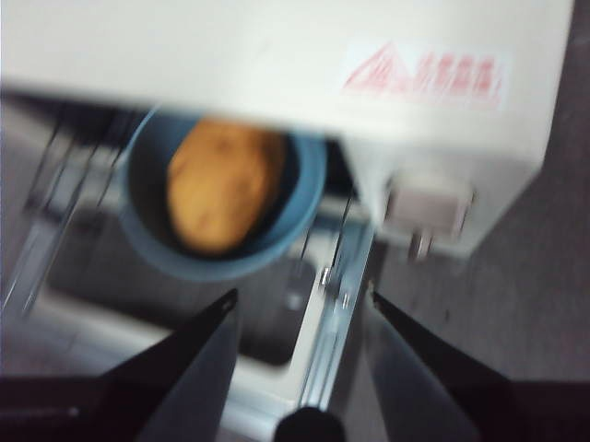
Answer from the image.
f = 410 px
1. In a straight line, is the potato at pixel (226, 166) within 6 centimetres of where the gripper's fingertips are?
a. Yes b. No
b
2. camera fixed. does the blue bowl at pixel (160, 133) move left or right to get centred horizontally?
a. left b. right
b
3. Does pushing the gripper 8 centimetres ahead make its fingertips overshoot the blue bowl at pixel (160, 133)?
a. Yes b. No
b
